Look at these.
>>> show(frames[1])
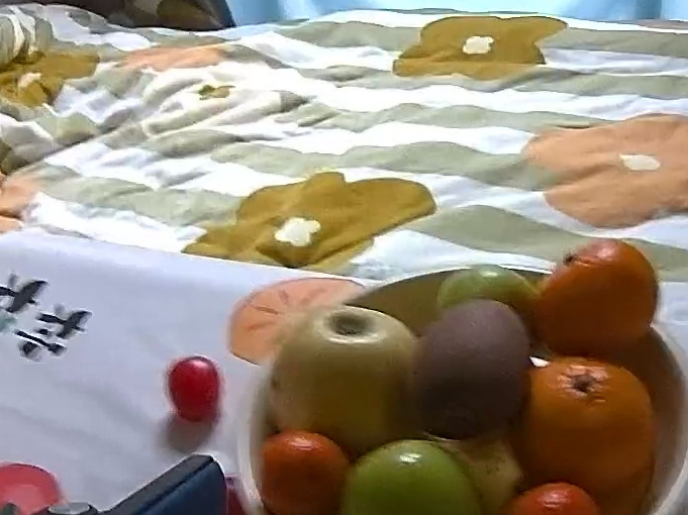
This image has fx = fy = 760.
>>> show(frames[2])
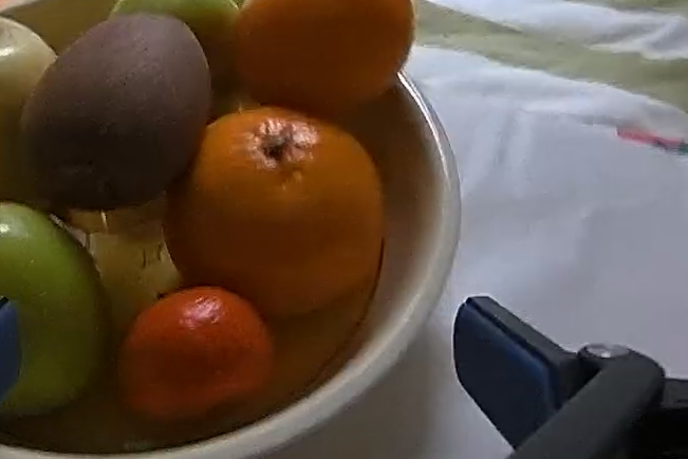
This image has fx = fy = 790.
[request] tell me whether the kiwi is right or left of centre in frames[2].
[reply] Left.
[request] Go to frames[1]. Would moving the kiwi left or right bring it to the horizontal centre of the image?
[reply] Left.
